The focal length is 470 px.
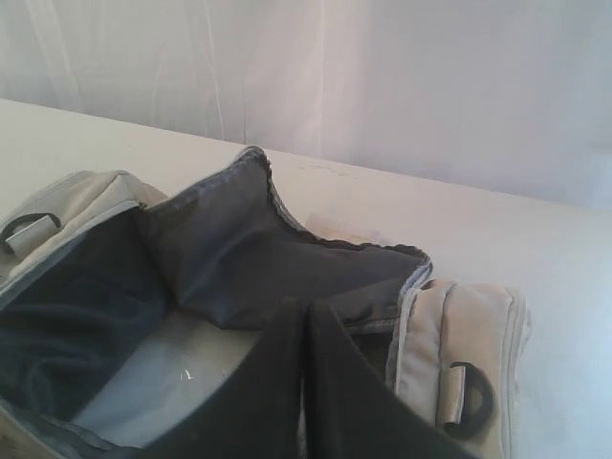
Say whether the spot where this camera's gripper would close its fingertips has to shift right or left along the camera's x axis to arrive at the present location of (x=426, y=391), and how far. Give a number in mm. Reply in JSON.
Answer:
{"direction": "right", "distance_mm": 83}

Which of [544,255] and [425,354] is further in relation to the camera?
[544,255]

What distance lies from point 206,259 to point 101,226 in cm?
10.8

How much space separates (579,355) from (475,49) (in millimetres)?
412

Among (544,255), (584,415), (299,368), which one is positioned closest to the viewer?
(299,368)

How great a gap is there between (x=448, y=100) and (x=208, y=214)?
1.391ft

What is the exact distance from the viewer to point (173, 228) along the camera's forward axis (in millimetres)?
479

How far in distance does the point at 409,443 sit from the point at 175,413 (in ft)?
1.398

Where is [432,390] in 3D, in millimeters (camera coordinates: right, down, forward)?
(87, 124, 325)

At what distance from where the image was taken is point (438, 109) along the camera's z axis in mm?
730

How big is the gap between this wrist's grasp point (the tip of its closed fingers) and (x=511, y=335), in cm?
26.1

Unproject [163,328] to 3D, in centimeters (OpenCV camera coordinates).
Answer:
(-15.1, 12.7, 50.5)

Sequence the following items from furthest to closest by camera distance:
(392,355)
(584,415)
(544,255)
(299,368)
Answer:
1. (544,255)
2. (584,415)
3. (392,355)
4. (299,368)

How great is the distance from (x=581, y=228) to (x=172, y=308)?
58.9 cm

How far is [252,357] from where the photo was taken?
3.45 inches

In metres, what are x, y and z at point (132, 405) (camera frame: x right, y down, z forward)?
(-0.160, 0.182, 0.440)

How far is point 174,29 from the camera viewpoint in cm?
81.4

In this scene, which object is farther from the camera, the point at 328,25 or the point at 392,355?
the point at 328,25

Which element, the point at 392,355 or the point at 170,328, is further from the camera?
the point at 170,328

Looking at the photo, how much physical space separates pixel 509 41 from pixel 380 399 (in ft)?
2.206

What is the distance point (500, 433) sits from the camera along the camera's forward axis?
0.964 ft

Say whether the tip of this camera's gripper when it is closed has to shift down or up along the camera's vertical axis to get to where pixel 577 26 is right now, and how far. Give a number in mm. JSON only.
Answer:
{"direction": "up", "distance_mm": 264}

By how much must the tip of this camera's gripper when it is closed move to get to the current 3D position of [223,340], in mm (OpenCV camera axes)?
(-86, 107, 377)

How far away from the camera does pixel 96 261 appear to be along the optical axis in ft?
1.532

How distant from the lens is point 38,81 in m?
1.006

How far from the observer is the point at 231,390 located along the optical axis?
7.6 centimetres

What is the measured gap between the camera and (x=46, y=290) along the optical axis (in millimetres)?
414
